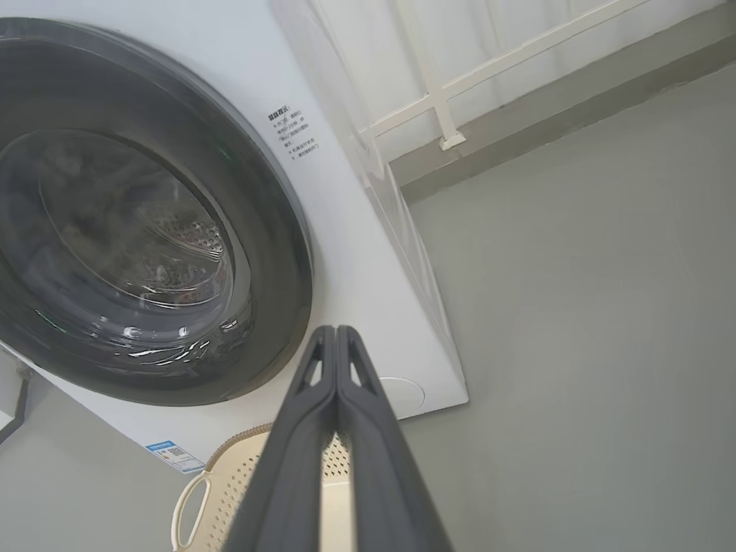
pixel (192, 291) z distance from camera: 474 millimeters
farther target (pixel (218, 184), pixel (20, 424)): pixel (20, 424)
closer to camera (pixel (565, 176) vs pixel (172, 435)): pixel (172, 435)
